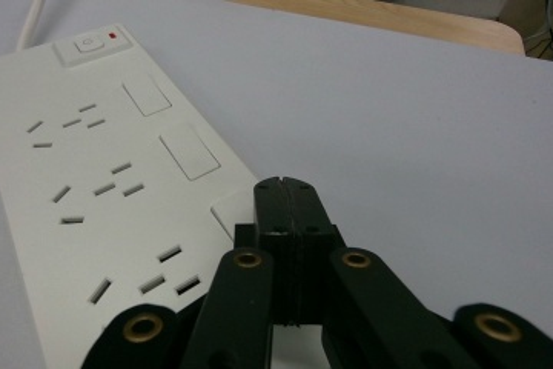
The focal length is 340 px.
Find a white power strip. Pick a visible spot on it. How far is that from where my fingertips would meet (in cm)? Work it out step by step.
Where the fingertips would meet: at (277, 203), depth ≈ 11.2 cm
White power strip: at (126, 183), depth ≈ 12.7 cm
Ahead = object depth - fingertip depth = 12.7 - 11.2 = 1.5 cm
Right of the fingertips ≈ -5.6 cm
Down from the fingertips ≈ -0.7 cm
Distance = √(ahead² + right² + down²) = √(1.5² + (-5.6)² + (-0.7)²) = 5.8 cm
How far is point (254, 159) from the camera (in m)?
0.17
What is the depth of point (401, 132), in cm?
17.9
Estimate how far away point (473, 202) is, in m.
0.15
